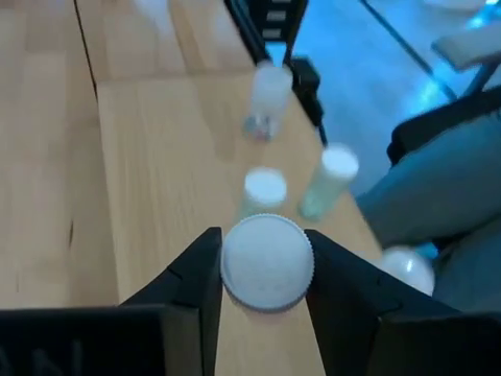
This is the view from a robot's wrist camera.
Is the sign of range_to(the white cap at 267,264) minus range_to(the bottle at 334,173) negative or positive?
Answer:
negative
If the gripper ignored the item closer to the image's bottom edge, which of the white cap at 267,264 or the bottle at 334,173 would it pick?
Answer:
the bottle
